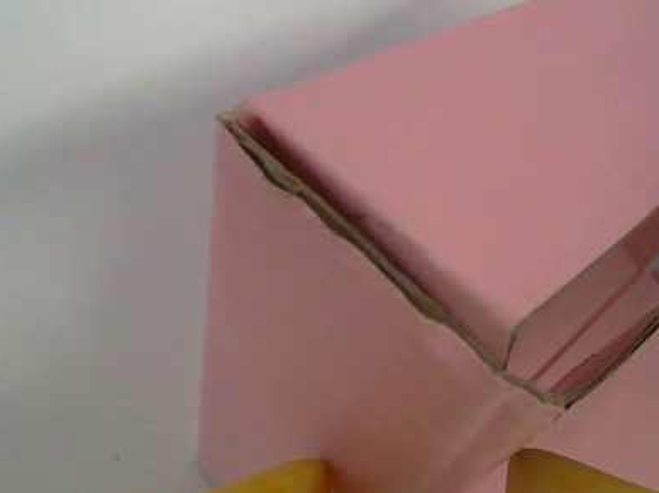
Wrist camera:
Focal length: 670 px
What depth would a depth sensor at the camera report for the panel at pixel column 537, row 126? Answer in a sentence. The depth is 7.9 cm.
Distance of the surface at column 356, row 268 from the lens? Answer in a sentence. The depth is 6.9 cm.
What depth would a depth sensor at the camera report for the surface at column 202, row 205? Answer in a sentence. It's roughly 18.0 cm from the lens.
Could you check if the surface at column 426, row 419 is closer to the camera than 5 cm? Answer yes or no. no
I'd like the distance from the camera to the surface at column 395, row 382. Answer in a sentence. It's roughly 7.2 cm from the lens.
